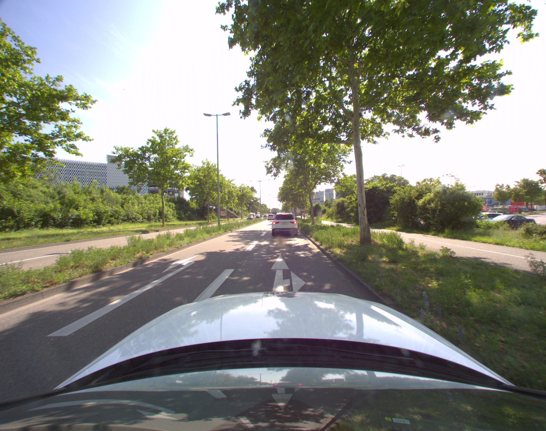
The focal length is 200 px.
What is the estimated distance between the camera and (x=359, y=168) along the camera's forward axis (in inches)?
362

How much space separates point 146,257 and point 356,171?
8.90 meters

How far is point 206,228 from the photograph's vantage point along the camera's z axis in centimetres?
1650

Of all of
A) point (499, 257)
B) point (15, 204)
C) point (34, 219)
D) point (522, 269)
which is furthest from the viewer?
point (34, 219)

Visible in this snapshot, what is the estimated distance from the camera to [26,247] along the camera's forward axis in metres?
9.96

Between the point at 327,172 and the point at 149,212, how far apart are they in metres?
34.3

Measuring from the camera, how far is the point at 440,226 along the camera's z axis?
13.1m

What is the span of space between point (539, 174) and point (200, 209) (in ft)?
216

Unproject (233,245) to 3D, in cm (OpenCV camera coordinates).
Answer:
(-223, 154, 1040)

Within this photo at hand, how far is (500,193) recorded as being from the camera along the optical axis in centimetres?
3311

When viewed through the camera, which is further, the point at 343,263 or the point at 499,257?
the point at 499,257

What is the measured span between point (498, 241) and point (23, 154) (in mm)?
25010

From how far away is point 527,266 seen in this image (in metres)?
4.49

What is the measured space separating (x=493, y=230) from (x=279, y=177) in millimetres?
18684

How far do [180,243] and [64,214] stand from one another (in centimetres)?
2441

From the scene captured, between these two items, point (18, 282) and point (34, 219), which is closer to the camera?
point (18, 282)

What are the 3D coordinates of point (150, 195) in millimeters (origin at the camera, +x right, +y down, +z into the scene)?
(-31461, -4702, 51036)

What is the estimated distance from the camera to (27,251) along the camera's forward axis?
954cm

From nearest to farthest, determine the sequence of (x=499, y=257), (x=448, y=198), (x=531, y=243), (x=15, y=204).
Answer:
(x=499, y=257) → (x=531, y=243) → (x=448, y=198) → (x=15, y=204)

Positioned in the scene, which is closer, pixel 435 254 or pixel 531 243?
pixel 435 254

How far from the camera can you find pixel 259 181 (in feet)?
171

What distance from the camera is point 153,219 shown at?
39.3 metres

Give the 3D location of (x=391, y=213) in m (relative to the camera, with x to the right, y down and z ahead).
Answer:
(11.27, -0.07, 20.10)
